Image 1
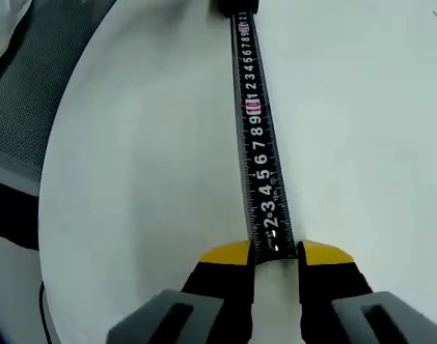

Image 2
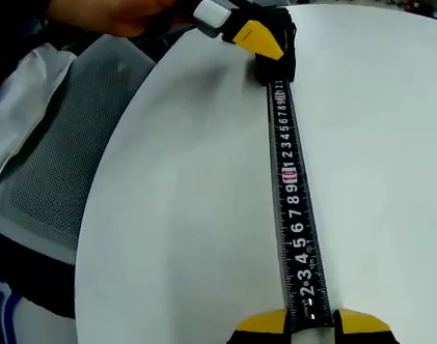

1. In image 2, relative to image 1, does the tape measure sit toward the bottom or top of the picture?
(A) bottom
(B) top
(A) bottom
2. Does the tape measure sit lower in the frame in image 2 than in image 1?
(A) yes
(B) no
(A) yes
